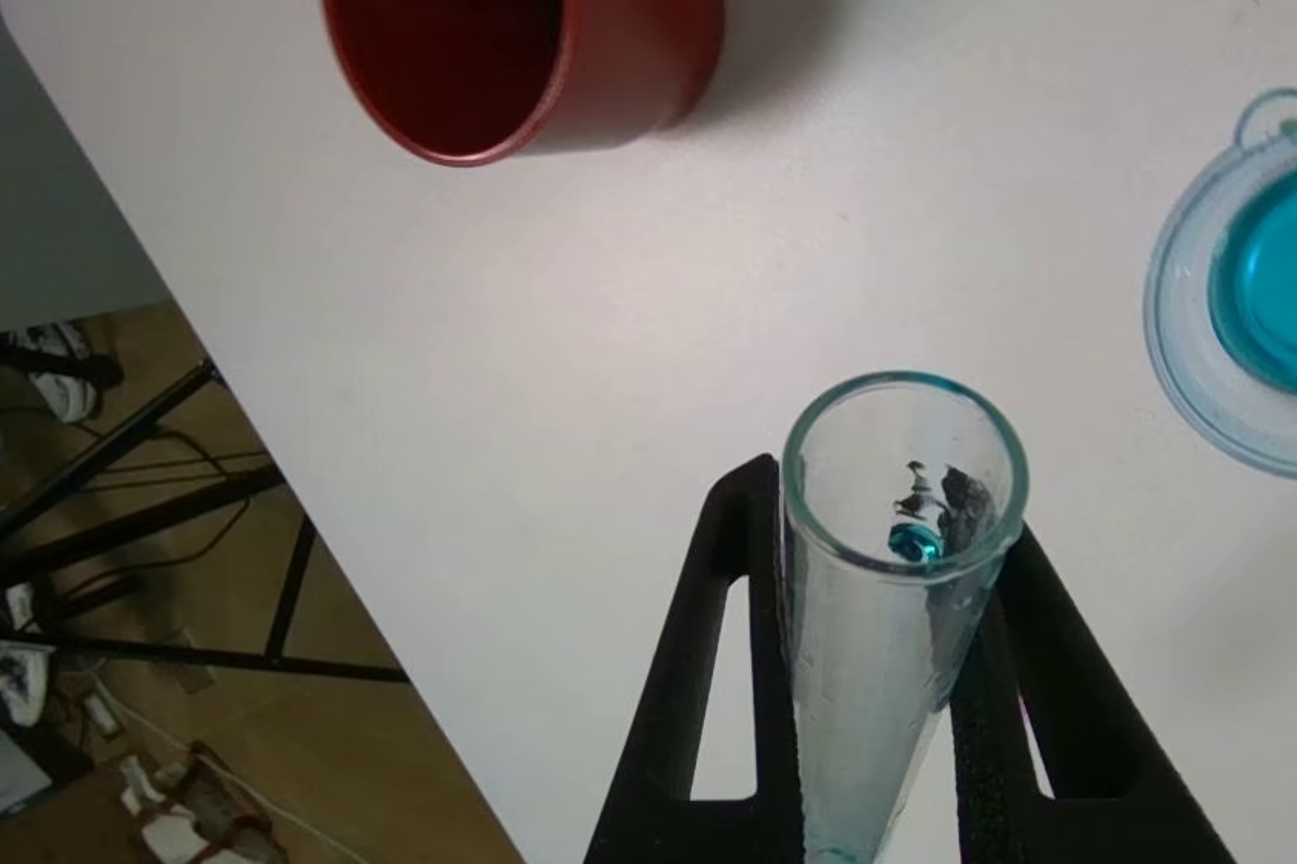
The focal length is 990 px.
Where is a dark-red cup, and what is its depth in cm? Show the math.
Position in the image: (495, 69)
Edges: (344, 74), (710, 74)
Span in pixels = 710 - 344 = 366 px
True span ≈ 10.7 cm
Depth = focal length × true span / span in pixels = 990 × 10.7 / 366 = 28.9 cm
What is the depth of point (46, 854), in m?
2.045
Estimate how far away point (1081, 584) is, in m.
0.326
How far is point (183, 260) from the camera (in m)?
0.457
